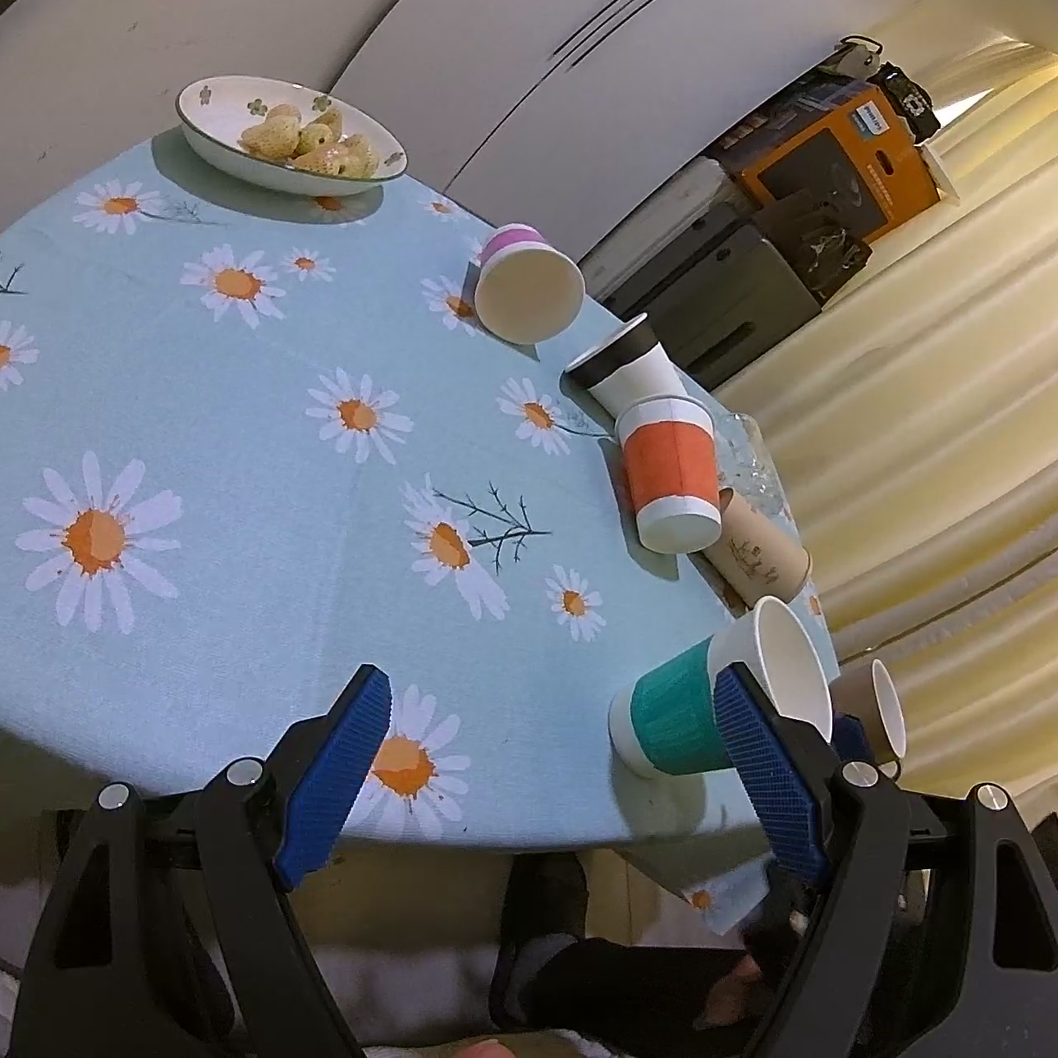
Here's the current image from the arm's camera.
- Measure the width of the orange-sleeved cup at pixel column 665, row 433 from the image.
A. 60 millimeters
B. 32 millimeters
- A.
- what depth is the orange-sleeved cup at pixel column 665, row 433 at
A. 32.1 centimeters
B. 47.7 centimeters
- A.
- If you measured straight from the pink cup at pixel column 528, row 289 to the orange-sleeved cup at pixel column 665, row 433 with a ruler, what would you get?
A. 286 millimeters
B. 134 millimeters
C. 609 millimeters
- B.
